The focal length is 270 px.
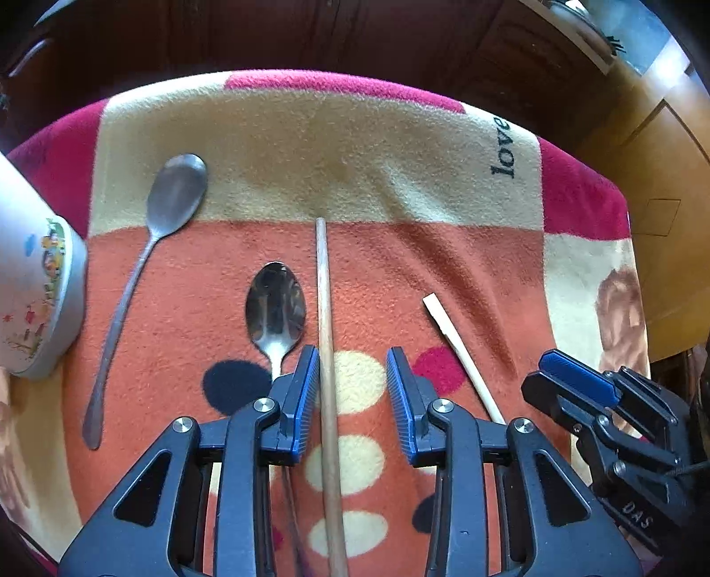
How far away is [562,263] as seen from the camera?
189mm

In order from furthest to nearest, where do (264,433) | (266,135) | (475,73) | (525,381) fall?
(475,73)
(266,135)
(525,381)
(264,433)

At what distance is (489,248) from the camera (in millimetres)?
169

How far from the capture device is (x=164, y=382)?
0.106 metres

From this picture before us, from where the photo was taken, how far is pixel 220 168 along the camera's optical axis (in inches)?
5.29

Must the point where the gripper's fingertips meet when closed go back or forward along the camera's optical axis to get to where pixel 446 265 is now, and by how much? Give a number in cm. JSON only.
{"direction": "forward", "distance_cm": 2.8}

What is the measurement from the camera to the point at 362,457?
11.4cm

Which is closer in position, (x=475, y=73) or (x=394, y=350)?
(x=394, y=350)

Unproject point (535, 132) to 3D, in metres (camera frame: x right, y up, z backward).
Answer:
(0.710, 0.612, -0.746)

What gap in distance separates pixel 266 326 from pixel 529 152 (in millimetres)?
234

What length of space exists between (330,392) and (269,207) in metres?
0.103

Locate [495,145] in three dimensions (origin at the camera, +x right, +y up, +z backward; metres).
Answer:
(0.106, 0.107, -0.162)

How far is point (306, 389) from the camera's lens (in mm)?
95

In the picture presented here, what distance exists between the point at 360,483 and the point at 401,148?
0.616 ft

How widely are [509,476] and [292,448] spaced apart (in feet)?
0.215

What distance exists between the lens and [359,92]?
13.6 centimetres

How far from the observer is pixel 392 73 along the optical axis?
622mm

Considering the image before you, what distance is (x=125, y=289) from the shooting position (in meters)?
0.114

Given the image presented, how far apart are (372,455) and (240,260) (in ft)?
0.392

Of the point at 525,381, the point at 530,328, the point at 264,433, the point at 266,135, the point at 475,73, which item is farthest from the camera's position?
the point at 475,73

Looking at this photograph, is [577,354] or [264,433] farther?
[577,354]

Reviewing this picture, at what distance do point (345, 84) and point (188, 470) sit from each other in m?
0.197

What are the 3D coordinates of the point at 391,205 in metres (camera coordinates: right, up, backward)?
(0.024, 0.051, -0.158)

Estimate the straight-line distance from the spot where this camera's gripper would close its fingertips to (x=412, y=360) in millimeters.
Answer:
33

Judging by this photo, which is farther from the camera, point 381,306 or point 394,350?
point 381,306

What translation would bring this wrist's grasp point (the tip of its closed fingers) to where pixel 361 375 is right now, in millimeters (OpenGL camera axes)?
(5, -7, 1)

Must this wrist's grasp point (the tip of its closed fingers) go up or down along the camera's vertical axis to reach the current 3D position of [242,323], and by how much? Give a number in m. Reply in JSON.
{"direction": "up", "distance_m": 0.019}
